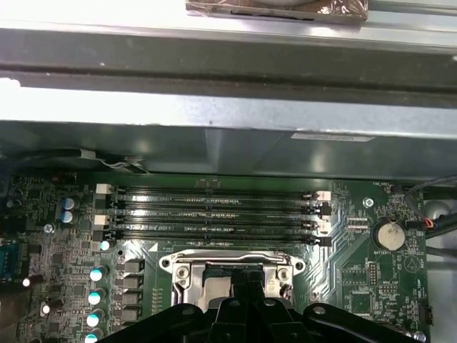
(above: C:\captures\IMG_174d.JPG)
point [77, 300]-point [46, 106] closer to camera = Point [46, 106].
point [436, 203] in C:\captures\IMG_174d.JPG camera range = 22.8 centimetres.
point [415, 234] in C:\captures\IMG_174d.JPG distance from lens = 20.9 centimetres.
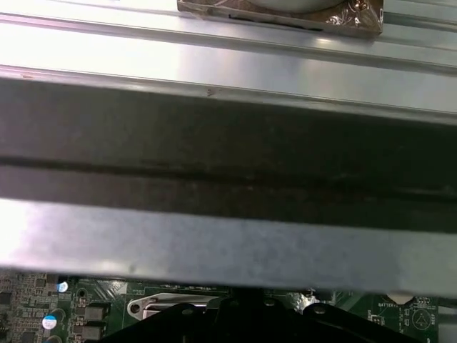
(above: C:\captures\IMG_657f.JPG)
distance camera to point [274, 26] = 22.1 centimetres.
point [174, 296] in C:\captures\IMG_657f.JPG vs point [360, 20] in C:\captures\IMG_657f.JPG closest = Point [174, 296] in C:\captures\IMG_657f.JPG.
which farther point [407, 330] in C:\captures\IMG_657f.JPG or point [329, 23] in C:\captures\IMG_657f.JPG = Point [329, 23] in C:\captures\IMG_657f.JPG.
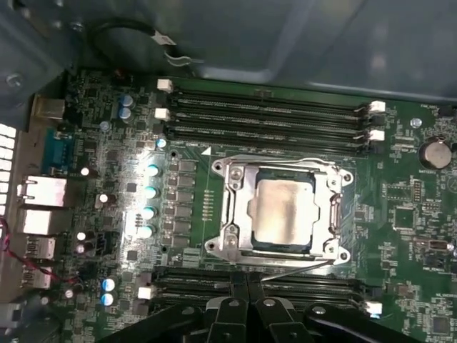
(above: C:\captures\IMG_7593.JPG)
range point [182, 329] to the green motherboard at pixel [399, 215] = 18.1 centimetres.
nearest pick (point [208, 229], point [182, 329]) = Point [182, 329].
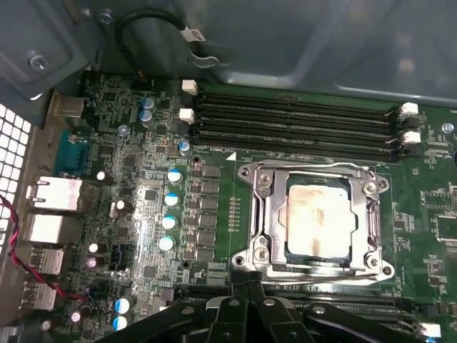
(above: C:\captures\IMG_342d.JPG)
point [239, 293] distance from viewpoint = 12.7 centimetres.
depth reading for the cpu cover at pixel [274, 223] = 17.5 centimetres.
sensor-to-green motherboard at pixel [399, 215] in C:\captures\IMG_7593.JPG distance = 20.7 centimetres.
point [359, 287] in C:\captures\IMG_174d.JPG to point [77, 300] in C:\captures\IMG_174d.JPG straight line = 19.7 centimetres.
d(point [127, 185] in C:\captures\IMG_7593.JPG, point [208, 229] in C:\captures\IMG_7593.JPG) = 6.3 centimetres.
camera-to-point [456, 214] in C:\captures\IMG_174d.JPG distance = 22.0 centimetres.
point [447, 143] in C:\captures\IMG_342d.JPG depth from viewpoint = 20.2 centimetres.
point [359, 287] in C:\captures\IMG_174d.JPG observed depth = 20.2 centimetres.
